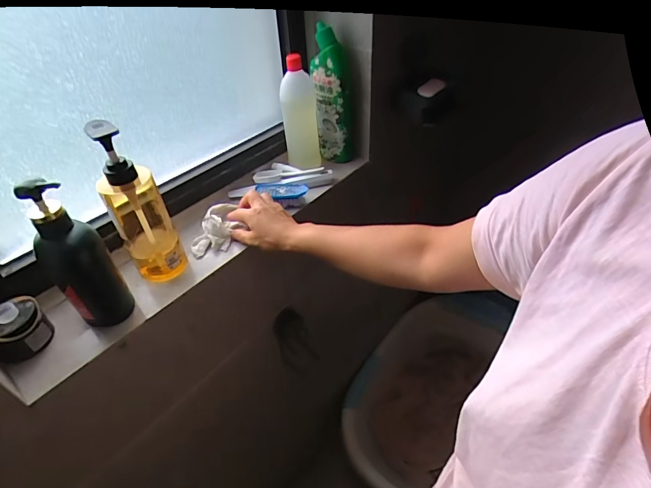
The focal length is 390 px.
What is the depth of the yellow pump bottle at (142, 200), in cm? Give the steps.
Opposite edges: (93, 120), (173, 279)
Physical size ≈ 23.8 cm
Apparent size = √((173 - 93)² + (279 - 120)²) = 178 px
Distance from the camera = focal length × physical size / apparent size = 390 × 23.8 / 178 = 52.1 cm
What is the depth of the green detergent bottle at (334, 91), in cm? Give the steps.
Opposite edges: (321, 20), (340, 163)
Physical size ≈ 26.7 cm
Apparent size = √((340 - 321)² + (163 - 20)²) = 144 px
Distance from the camera = focal length × physical size / apparent size = 390 × 26.7 / 144 = 72.3 cm
